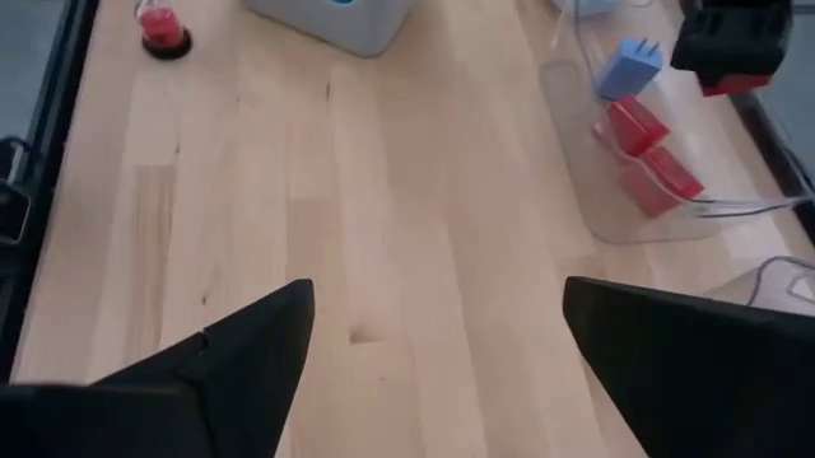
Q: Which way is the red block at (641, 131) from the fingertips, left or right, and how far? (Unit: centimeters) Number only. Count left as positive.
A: -21.5
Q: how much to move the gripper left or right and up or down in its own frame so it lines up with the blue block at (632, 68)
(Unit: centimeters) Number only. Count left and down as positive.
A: (-22.2, -6.2)
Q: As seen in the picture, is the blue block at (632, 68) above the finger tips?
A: yes
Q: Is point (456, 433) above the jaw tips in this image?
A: no
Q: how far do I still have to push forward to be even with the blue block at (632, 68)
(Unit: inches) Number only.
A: 14.2
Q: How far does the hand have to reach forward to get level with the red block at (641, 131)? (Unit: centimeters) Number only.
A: 30.7
